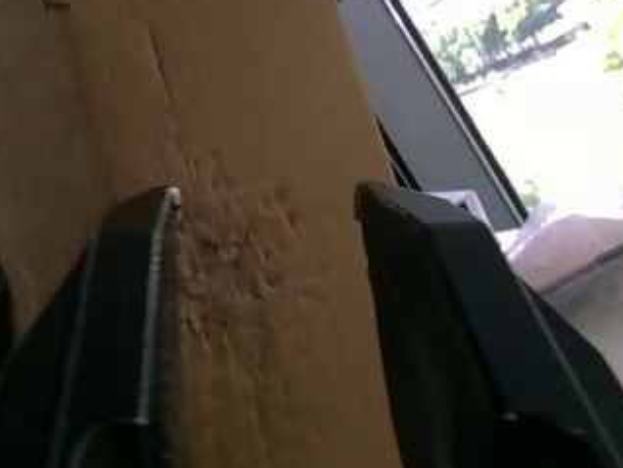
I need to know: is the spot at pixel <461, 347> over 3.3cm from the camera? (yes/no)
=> yes
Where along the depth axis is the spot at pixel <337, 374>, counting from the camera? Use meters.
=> roughly 0.123m
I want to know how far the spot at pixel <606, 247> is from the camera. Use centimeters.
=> roughly 54.0cm
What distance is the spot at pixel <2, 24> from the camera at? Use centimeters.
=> roughly 11.7cm
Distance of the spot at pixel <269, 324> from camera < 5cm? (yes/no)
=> no
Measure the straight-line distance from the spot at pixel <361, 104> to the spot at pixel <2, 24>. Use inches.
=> roughly 2.6in
